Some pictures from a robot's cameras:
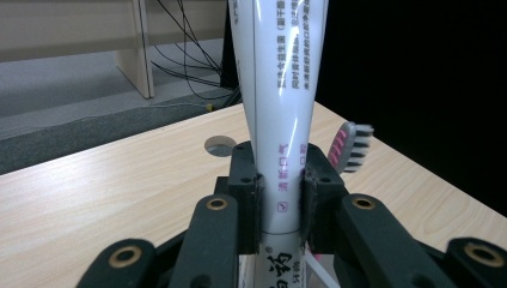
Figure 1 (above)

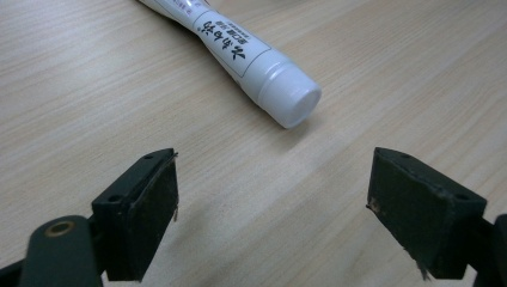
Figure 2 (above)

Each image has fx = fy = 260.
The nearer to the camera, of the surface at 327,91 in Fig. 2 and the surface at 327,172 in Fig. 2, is the surface at 327,172 in Fig. 2.
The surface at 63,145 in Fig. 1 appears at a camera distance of 1.20 meters.
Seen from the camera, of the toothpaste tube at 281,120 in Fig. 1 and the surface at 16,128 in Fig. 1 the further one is the surface at 16,128 in Fig. 1.
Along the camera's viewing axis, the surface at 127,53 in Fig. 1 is 1.58 meters out.
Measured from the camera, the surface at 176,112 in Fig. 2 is 0.15 meters away.
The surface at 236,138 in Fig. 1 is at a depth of 0.41 meters.
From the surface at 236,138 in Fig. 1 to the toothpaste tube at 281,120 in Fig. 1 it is 0.34 meters.
